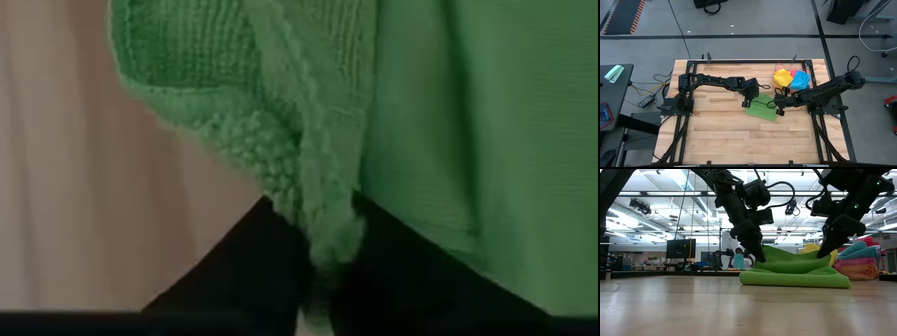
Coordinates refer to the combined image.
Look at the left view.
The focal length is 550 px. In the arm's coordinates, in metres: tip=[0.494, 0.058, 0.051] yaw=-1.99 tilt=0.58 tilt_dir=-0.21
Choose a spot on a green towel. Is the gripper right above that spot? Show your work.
Green towel: at (488, 60)
Going straight down, the gripper lands at: (330, 219)
Offset right in the image ≈ 0.046 m
Offset up in the image ≈ 0.042 m
Image right, in the arm's axes = (cos(yaw), sin(yaw)) = (cos(-1.99), sin(-1.99)) = (-0.407, -0.913)
Image up, in the arm's axes = (-sin(yaw), cos(yaw)) = (0.913, -0.407)
Move = offset right · image right + offset up · image up = 0.046 · (-0.407, -0.913) + 0.042 · (0.913, -0.407) = (0.020, -0.059) m
Goal = tip + move = (0.494, 0.058) + (0.020, -0.059) = (0.514, -0.001) m
Length of the move = √(0.020² + (-0.059)²) = 0.062 m
Lined up (within 0.02 m)? 0.062 ≥ 0.02, so no
